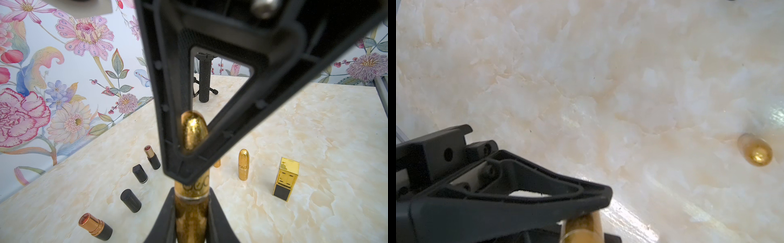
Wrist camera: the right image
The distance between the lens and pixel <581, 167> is 32 centimetres.
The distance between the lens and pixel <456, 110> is 41 centimetres.
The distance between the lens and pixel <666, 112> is 28 centimetres.
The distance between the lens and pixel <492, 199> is 11 centimetres.
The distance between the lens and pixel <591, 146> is 32 centimetres.
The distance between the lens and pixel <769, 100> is 25 centimetres.
